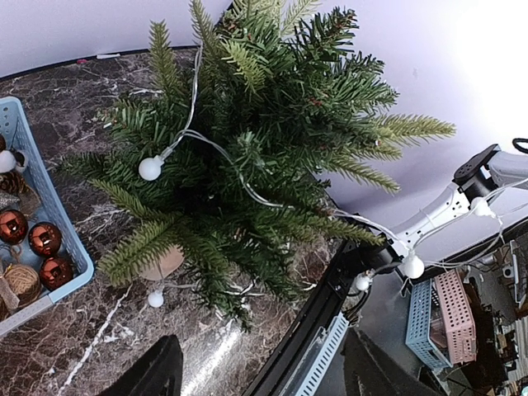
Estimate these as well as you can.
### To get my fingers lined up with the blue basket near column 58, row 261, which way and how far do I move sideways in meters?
0.249 metres to the left.

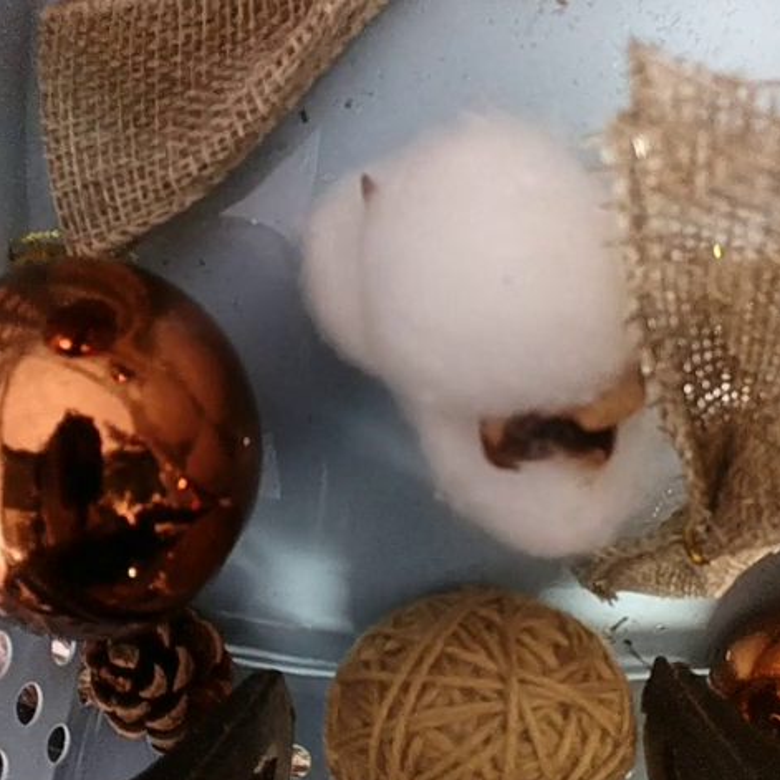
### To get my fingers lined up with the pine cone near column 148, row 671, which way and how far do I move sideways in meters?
0.059 metres to the left.

